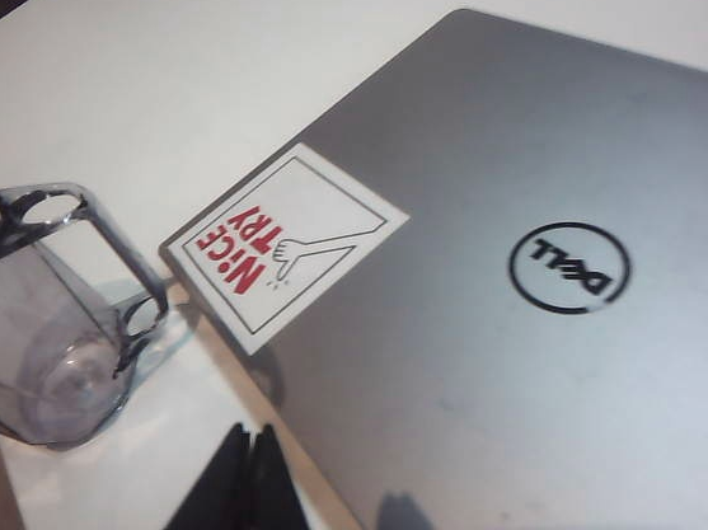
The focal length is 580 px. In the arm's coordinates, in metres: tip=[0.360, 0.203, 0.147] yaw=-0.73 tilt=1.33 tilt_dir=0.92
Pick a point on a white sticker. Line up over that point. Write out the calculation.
White sticker: at (282, 244)
Spot straight below the gripper: below the image
Error right in the image ≈ -0.040 m
Error up in the image ≈ 0.142 m
Image right, in the arm's axes = (cos(yaw), sin(yaw)) = (cos(-0.73), sin(-0.73)) = (0.745, -0.667)
Image up, in the arm's axes = (-sin(yaw), cos(yaw)) = (0.667, 0.745)
Move = error right * image right + error up * image up = -0.040 * (0.745, -0.667) + 0.142 * (0.667, 0.745) = (0.065, 0.132) m
New position = tip + move = (0.360, 0.203) + (0.065, 0.132) = (0.425, 0.335) m
Distance to move = sqrt(0.065^2 + 0.132^2) = 0.147 m
Lined up already (within 0.02 m)? 0.147 >= 0.02, so no
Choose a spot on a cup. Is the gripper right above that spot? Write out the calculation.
Cup: at (23, 327)
Spot straight below the gripper: below the image
Error right in the image ≈ -0.129 m
Error up in the image ≈ 0.087 m
Image right, in the arm's axes = (cos(yaw), sin(yaw)) = (cos(-0.73), sin(-0.73)) = (0.745, -0.667)
Image up, in the arm's axes = (-sin(yaw), cos(yaw)) = (0.667, 0.745)
Move = error right * image right + error up * image up = -0.129 * (0.745, -0.667) + 0.087 * (0.667, 0.745) = (-0.038, 0.151) m
New position = tip + move = (0.360, 0.203) + (-0.038, 0.151) = (0.322, 0.354) m
Distance to move = sqrt((-0.038)^2 + 0.151^2) = 0.156 m
Lined up (within 0.02 m)? 0.156 >= 0.02, so no
